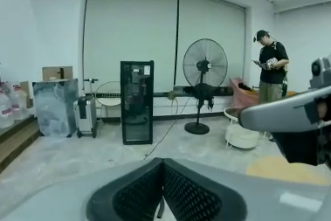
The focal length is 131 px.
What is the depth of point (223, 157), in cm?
137.7
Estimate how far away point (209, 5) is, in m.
2.475
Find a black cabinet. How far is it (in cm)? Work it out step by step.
Pixel: (136, 101)
Edge pixels: (121, 102), (152, 102)
Apparent size = 152 - 121 = 31 px
Physical size ≈ 37.9 cm
Depth = focal length * physical size / apparent size = 131 * 37.9 / 31 = 160.2 cm
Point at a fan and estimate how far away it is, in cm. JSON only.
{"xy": [206, 62], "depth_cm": 192.5}
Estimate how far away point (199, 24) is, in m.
2.524
